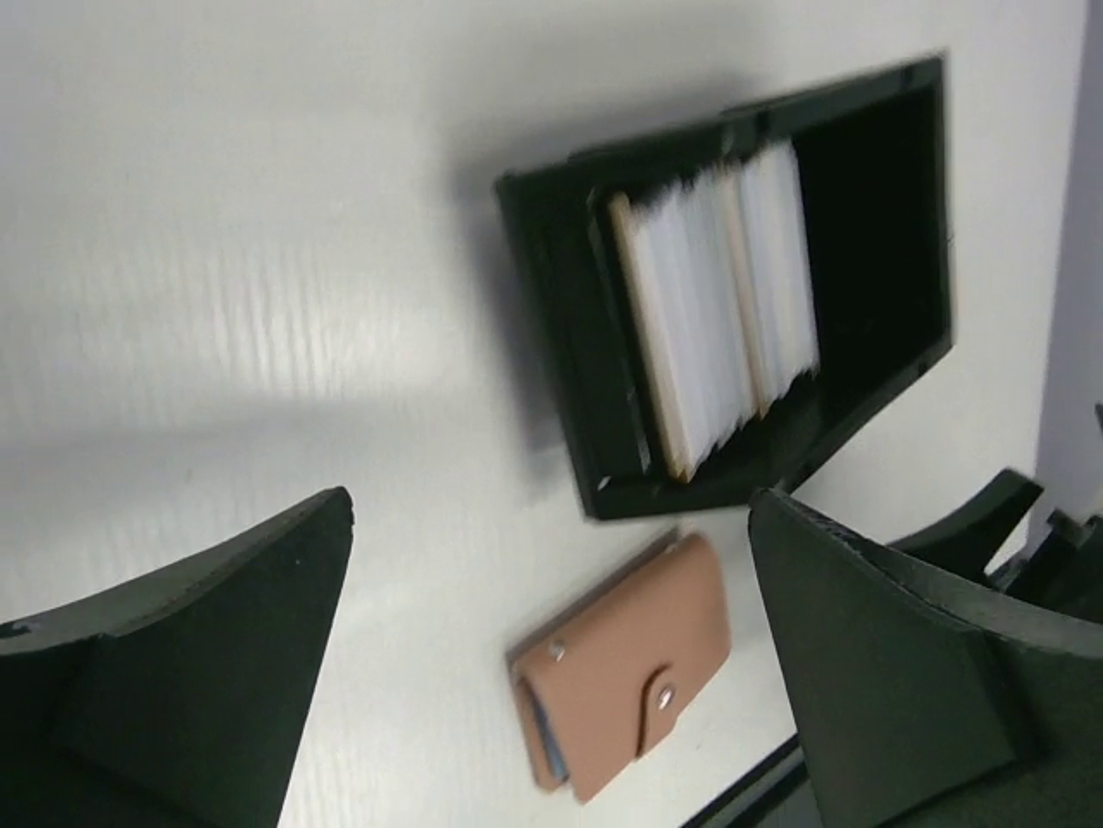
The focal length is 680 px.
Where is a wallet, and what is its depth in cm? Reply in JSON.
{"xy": [623, 689], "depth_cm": 27.2}
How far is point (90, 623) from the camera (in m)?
0.076
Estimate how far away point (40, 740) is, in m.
0.060
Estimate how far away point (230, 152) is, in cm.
17.3
